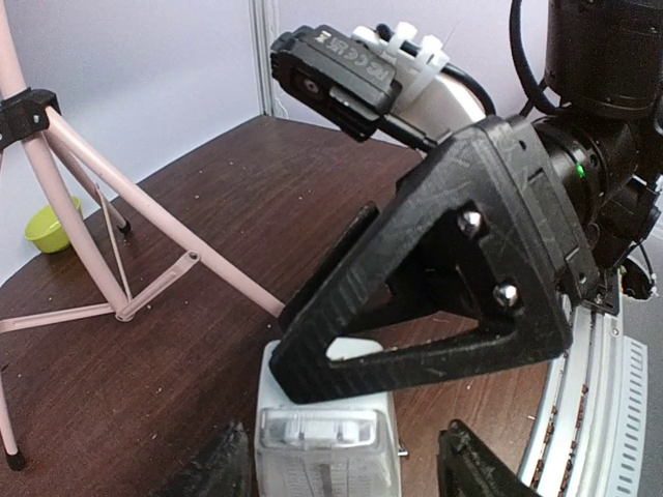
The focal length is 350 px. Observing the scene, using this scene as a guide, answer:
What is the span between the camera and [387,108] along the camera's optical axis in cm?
12.5

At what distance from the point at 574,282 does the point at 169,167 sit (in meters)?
0.683

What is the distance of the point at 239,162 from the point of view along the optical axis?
605mm

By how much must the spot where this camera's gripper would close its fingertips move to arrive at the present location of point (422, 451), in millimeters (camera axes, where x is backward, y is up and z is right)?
(-159, -106, 66)

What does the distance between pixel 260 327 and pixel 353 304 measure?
0.922 ft

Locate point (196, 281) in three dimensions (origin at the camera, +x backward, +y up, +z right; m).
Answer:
(-0.394, -0.026, -0.172)

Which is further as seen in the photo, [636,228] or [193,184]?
[193,184]

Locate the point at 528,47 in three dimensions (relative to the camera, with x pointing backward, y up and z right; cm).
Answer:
(-45.1, 35.4, 31.5)

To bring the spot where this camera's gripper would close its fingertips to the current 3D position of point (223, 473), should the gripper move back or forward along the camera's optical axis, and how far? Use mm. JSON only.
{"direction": "back", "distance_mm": 24}

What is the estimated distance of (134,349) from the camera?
0.321 metres

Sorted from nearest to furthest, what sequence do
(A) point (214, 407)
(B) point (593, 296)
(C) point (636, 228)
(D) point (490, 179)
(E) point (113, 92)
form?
(D) point (490, 179)
(A) point (214, 407)
(C) point (636, 228)
(B) point (593, 296)
(E) point (113, 92)

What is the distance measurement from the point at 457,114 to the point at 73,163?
0.336m

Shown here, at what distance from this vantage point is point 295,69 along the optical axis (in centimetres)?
12.3

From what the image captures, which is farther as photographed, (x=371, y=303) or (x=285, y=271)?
(x=285, y=271)

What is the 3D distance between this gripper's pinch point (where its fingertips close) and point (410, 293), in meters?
0.093

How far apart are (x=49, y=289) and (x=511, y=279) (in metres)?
0.552

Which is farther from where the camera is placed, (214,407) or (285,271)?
(285,271)

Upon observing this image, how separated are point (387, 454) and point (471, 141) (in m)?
0.087

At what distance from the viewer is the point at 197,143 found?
69.1cm

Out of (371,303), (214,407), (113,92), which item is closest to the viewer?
(371,303)

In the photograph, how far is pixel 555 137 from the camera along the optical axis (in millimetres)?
120

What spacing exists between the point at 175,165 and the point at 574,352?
2.331 feet

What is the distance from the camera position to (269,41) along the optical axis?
2.323ft

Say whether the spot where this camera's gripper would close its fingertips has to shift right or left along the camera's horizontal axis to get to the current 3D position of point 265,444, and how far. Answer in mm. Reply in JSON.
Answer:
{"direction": "left", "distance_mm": 22}

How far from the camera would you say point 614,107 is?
103mm

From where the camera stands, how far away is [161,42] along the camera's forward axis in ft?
1.694

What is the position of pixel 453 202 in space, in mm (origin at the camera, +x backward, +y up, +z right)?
(-79, 13, 27)
